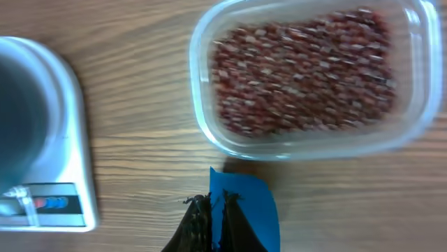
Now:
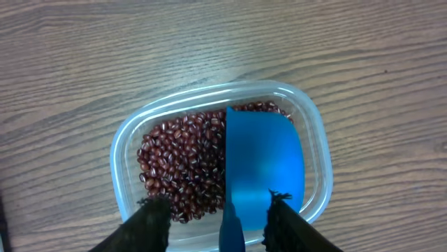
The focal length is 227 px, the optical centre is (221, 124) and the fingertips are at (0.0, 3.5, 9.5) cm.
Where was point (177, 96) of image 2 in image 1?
out of view
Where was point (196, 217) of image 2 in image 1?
[264, 132]
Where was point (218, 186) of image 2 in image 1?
[291, 106]
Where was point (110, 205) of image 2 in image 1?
[175, 121]
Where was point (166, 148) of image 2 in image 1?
[241, 56]
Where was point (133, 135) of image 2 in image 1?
[214, 32]
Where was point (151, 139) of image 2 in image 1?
[229, 44]
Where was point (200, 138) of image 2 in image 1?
[279, 50]
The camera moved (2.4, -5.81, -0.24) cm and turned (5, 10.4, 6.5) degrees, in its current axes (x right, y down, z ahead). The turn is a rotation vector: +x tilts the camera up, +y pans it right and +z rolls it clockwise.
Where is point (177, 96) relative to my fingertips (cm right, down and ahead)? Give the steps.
Match in image 1: out of view, so can't triangulate
Depth ≈ 16.4 cm
Right of the camera = (x − centre x) × depth ÷ focal length = (177 − 221) × 16.4 ÷ 227 = -3.2 cm
Down from the camera = (y − centre y) × depth ÷ focal length = (96 − 124) × 16.4 ÷ 227 = -2.0 cm
Offset = (right, down, depth) − fingertips = (-3.2, -2.0, 16.4) − (0.0, 3.5, 9.5) = (-3.2, -5.5, 6.9) cm
Between the fingers? no
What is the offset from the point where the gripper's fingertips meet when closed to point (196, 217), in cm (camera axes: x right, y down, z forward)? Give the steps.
Match in image 1: (264, 132)
Lens distortion: small
With the camera's turn undone = (264, 132) rotated by (-5, -10.4, -6.5) degrees = (224, 149)
Disparity in y = 149 − 217 = -68 px
Pixels from centre = 149 − 124 = 25 px
Depth = (focal length × move down − pixels from centre × move ahead) ÷ disparity = (227 × (-5.81) − 25 × (-0.24)) ÷ (-68) = (-1318.87 − (-6)) ÷ (-68) = -1312.87 ÷ (-68) = 19.3 cm
Right of the camera = (x − centre x) × depth ÷ focal length = (196 − 221) × 19.3 ÷ 227 = -2.1 cm
Down from the camera = (y − centre y) × depth ÷ focal length = (217 − 124) × 19.3 ÷ 227 = 7.9 cm
Offset = (right, down, depth) − fingertips = (-2.1, 7.9, 19.3) − (0.0, 3.5, 9.5) = (-2.1, 4.4, 9.8) cm
Between the fingers? no
